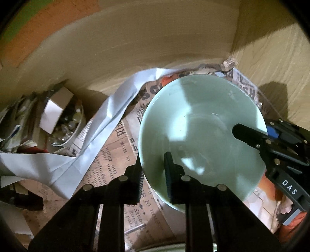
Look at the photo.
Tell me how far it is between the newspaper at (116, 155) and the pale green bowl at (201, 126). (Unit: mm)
147 mm

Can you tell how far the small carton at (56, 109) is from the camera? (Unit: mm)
149 mm

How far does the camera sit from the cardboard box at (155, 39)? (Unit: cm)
18.8 cm

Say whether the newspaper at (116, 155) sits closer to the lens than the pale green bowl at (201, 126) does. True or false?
false

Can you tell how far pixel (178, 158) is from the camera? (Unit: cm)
13.9 cm

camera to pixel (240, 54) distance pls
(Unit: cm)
22.1 cm

